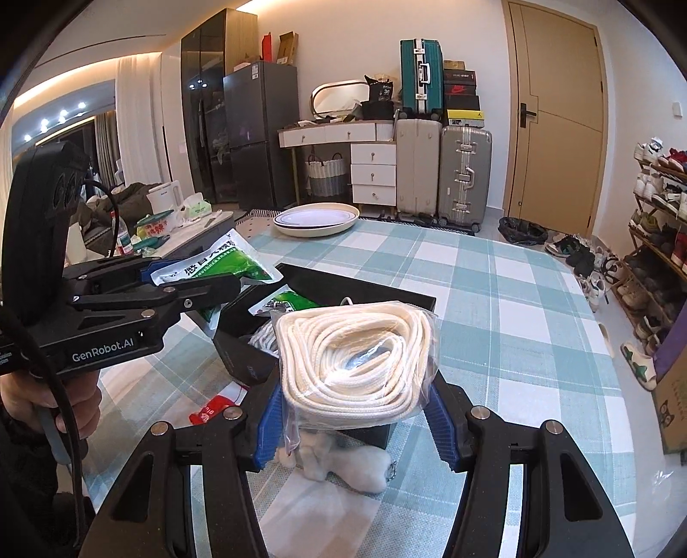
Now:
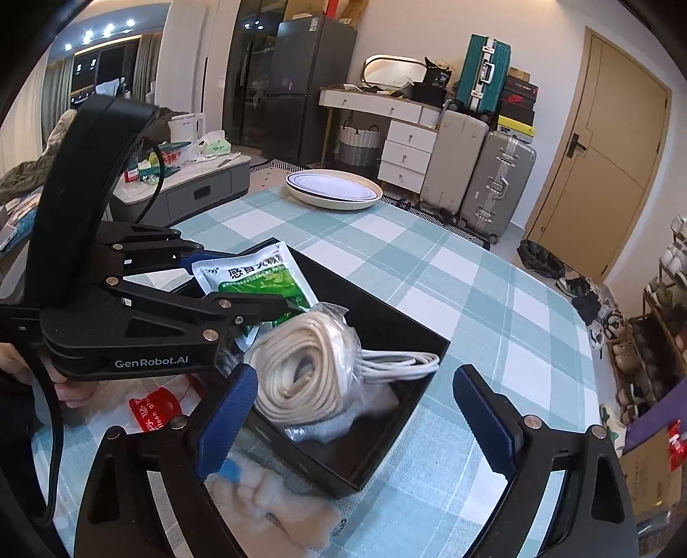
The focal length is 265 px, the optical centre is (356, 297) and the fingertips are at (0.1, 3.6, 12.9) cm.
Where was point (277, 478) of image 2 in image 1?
[330, 437]
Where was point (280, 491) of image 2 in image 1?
[335, 451]
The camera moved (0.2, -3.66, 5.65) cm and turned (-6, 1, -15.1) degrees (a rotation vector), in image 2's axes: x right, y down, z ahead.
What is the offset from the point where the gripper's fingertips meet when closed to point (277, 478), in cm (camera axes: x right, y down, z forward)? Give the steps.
Match in image 1: (330, 437)
Lens distortion: too large to triangulate
Estimated depth ~ 12.9 cm
Right of the camera ~ -4.9 cm
Down from the camera ~ 11.1 cm
From the fingertips = (right, down, depth) - fingertips = (-4.9, 11.1, 12.9) - (0.1, 3.6, 12.9) = (-5.0, 7.5, 0.0) cm
Would closing now pinch that exact spot? no
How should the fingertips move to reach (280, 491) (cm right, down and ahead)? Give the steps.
Match in image 1: (335, 451)
Lens distortion: too large to triangulate
Estimated depth ~ 12.6 cm
Right of the camera ~ -4.7 cm
Down from the camera ~ 12.1 cm
From the fingertips = (right, down, depth) - fingertips = (-4.7, 12.1, 12.6) - (0.1, 3.6, 12.9) = (-4.8, 8.5, -0.3) cm
Would closing now pinch that exact spot? no
